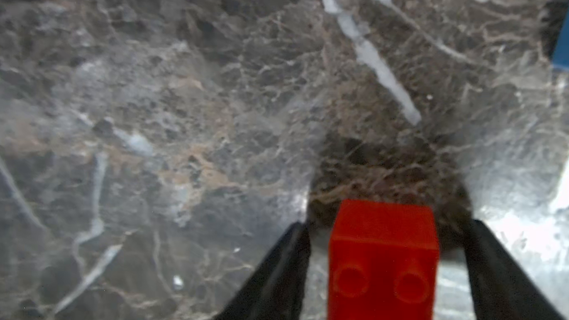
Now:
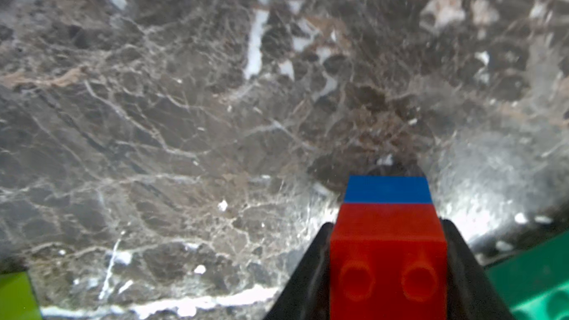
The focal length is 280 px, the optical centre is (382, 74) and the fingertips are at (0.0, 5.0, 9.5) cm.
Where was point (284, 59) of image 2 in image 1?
out of view
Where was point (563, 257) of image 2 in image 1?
out of view
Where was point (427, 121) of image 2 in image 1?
out of view
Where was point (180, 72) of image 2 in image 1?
[472, 198]
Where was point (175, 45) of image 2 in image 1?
[471, 169]
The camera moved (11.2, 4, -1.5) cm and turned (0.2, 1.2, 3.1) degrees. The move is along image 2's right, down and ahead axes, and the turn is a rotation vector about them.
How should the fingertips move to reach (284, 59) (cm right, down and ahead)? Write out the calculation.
Match in image 1: out of view, so can't triangulate
Estimated depth ≈ 11.0 cm
Right of the camera = (x - centre x) × depth / focal length = (284 - 382) × 11.0 / 280 = -3.9 cm
Down from the camera = (y - centre y) × depth / focal length = (59 - 74) × 11.0 / 280 = -0.6 cm
From the fingertips = (right, down, depth) - fingertips = (-3.9, -0.6, 11.0) - (0.0, 5.0, 9.5) = (-3.9, -5.6, 1.5) cm
Would the fingertips close on that exact spot? no
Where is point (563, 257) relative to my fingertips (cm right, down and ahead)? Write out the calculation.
Match in image 1: out of view, so can't triangulate
Estimated depth ≈ 10.6 cm
Right of the camera ≈ 6.9 cm
Down from the camera ≈ 6.5 cm
From the fingertips = (right, down, depth) - fingertips = (6.9, 6.5, 10.6) - (0.0, 5.0, 9.5) = (6.9, 1.5, 1.1) cm
Would the fingertips close on that exact spot? no
